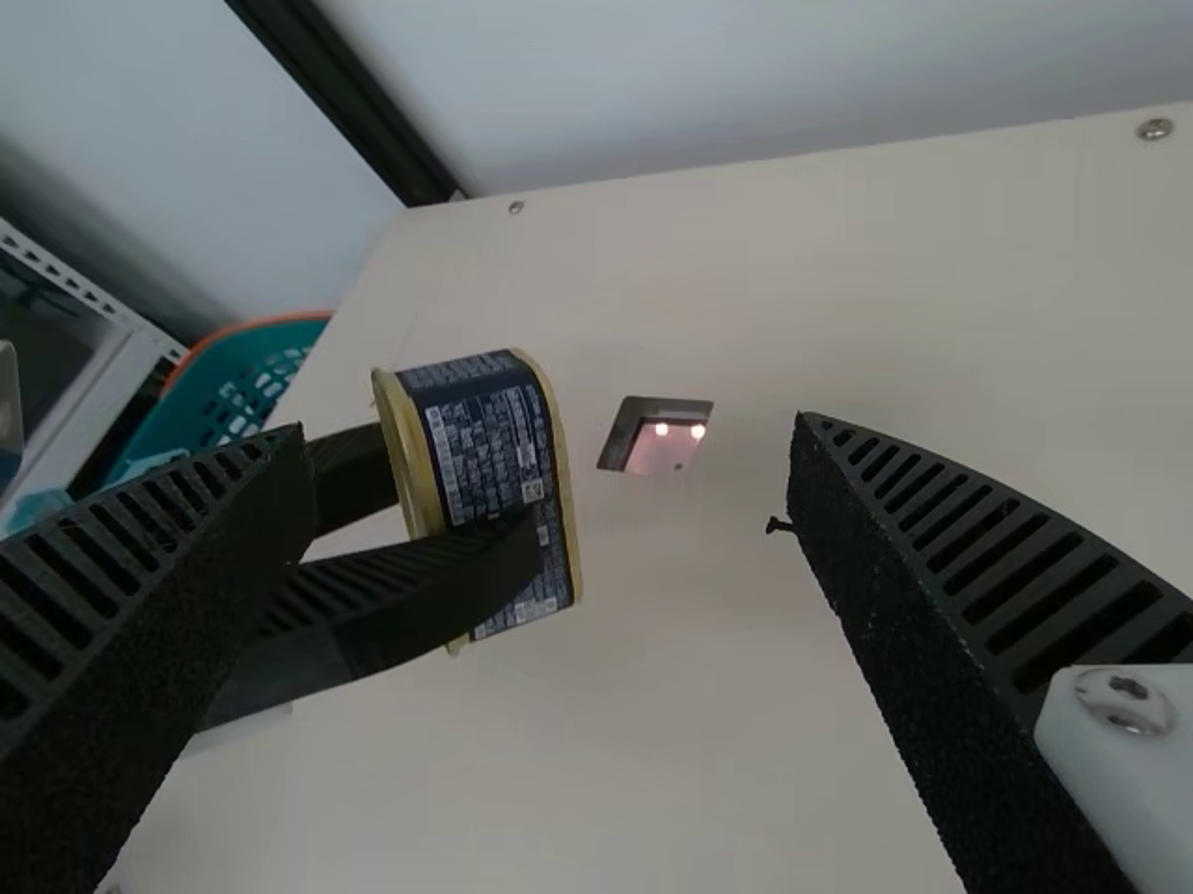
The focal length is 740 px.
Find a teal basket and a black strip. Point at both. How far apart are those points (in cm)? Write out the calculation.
Teal basket: pixel (226, 392), depth ≈ 90.2 cm
Black strip: pixel (295, 32), depth ≈ 57.6 cm
Gap across the image ≈ 34.2 cm
Depth gap = 90.2 - 57.6 = 32.6 cm
Straight-line distance = sqrt(gap across the image^2 + depth gap^2) = sqrt(34.2^2 + 32.6^2) = 47.2 cm
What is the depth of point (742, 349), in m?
0.428
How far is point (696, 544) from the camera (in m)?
0.376
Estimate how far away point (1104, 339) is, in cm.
32.7
